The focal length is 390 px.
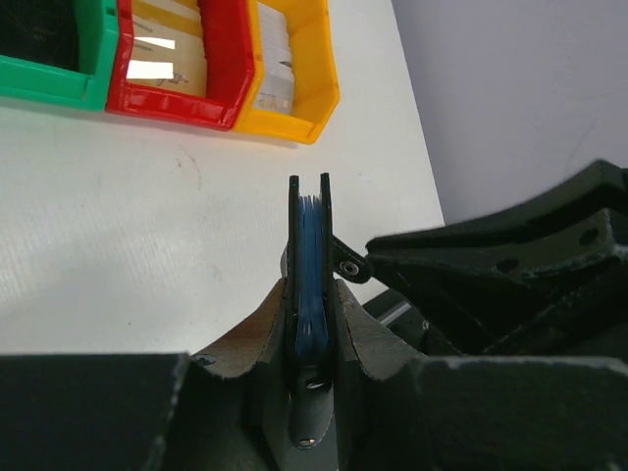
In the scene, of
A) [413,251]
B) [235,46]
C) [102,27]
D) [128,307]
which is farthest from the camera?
[235,46]

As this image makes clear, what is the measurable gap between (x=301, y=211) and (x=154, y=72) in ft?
1.01

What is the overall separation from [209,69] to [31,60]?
15.6cm

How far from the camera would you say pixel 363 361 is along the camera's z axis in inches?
2.82

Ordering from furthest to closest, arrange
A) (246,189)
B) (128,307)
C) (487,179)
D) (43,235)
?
(487,179) → (246,189) → (128,307) → (43,235)

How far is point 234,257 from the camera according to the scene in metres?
0.42

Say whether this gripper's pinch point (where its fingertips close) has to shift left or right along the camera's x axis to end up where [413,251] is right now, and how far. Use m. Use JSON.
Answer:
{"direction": "right", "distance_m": 0.054}

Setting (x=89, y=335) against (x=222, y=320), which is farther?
(x=222, y=320)

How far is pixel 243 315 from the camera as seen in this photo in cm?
41.9

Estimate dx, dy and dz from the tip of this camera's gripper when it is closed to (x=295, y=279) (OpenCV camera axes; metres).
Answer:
(-0.004, -0.006, -0.032)

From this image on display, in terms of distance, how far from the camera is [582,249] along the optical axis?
0.480ft

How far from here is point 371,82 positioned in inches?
24.98

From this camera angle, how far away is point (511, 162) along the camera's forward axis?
694 millimetres

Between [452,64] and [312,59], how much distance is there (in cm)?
37.6

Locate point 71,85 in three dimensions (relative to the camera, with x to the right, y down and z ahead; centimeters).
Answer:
(-18.6, -11.8, 28.9)

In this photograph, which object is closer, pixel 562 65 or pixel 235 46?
pixel 235 46

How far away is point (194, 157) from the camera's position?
39.8 centimetres

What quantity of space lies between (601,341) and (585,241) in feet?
0.14

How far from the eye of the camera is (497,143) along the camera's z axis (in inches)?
27.60

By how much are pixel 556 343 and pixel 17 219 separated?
14.18 inches

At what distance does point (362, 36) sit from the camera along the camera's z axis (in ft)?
2.07

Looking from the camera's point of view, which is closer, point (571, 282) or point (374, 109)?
point (571, 282)

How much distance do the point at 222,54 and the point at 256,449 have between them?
39.9 cm

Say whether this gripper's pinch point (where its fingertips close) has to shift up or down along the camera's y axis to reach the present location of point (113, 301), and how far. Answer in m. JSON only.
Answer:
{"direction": "down", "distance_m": 0.035}

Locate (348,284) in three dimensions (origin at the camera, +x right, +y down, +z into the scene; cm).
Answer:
(4.6, 6.0, 54.5)

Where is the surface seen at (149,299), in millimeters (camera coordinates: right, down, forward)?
(-153, 53, 352)

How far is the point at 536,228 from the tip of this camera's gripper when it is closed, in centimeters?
10.8
